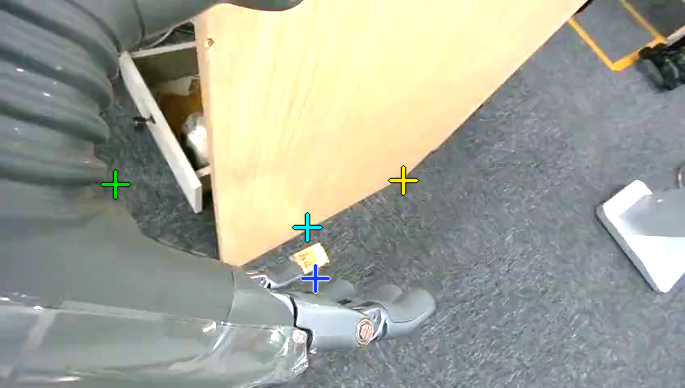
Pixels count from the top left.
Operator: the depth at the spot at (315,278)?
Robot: 84.0 cm
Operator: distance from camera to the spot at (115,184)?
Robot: 78.6 cm
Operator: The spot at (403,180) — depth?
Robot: 101.9 cm
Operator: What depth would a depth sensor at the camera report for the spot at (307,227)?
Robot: 85.6 cm
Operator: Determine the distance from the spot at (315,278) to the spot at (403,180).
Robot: 38.8 cm
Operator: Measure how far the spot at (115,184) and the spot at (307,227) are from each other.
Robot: 44.7 cm
